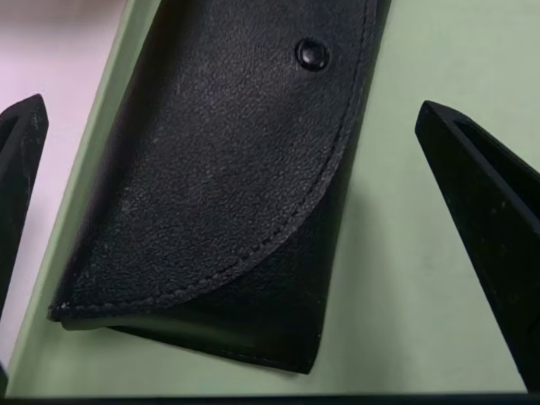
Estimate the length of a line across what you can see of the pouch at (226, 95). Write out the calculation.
Actual size ≈ 6.7 cm
Edge pixels: (133, 74), (359, 126)
Size in pixels = sqrt((359 - 133)^2 + (126 - 74)^2) = 232 px
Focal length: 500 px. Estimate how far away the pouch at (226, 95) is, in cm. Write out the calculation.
Depth = focal length * actual size / size in pixels = 500 * 6.7 / 232 = 14.4 cm
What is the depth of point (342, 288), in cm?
14.9
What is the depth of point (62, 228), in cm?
16.8
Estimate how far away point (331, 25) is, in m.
0.14
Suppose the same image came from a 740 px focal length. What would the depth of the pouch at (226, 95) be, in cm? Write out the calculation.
Depth = focal length * actual size / size in pixels = 740 * 6.7 / 232 = 21.4 cm
